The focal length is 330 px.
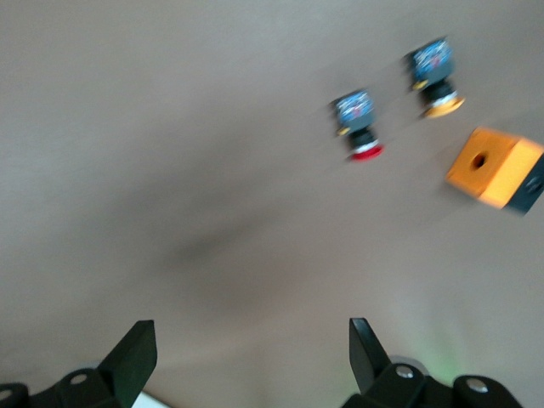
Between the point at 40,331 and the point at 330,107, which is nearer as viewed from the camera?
the point at 330,107

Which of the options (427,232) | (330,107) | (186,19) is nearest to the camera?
(186,19)

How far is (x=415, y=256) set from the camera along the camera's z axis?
48.0 cm

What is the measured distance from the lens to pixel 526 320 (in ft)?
1.787

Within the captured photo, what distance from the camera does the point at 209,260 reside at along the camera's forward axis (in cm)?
46.1

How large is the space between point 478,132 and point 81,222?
0.519m

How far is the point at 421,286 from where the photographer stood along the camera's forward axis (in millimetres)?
503

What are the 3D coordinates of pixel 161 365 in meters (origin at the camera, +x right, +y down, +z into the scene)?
(-0.183, 0.260, 0.532)

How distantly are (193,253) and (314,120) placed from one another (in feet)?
0.792

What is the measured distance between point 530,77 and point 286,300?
428 mm

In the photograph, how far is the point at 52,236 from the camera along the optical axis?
1.422 ft

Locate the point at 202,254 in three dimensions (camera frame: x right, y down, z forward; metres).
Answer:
(-0.099, 0.068, 0.457)

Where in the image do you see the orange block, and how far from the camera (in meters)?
(495,167), 0.360 meters

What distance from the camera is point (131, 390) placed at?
12.5 centimetres

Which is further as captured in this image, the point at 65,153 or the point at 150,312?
the point at 150,312

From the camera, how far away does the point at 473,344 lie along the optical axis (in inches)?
21.98

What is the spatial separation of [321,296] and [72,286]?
14.22 inches

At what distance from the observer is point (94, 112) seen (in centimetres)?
37.7
